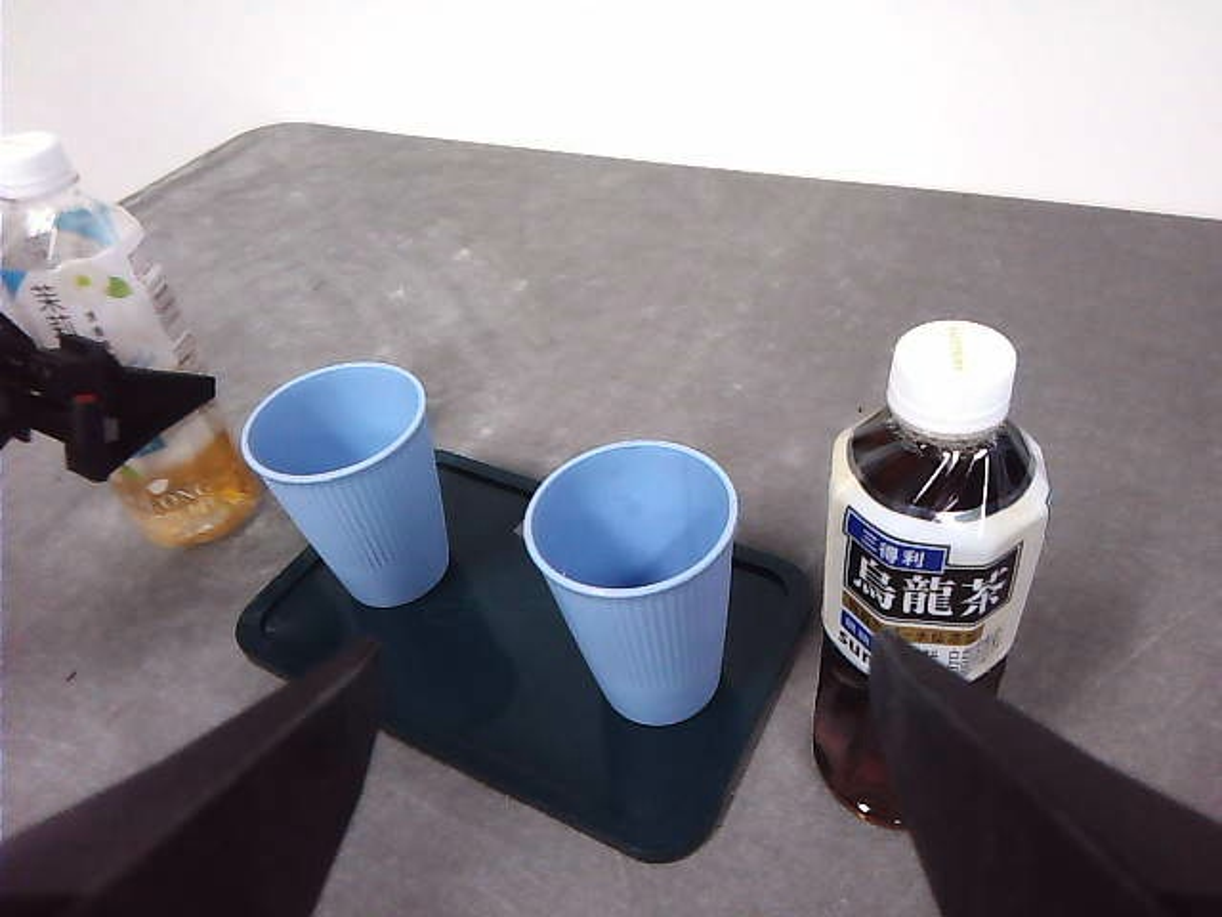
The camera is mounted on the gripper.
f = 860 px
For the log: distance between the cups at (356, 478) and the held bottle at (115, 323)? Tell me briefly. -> Straight-line distance, the cups at (356, 478) to the held bottle at (115, 323): 5.1 inches.
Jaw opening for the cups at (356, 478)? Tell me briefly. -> The real width of the cups at (356, 478) is roughly 3.0 inches.
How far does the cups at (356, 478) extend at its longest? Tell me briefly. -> Judging from the image, the cups at (356, 478) is about 4.8 inches long.
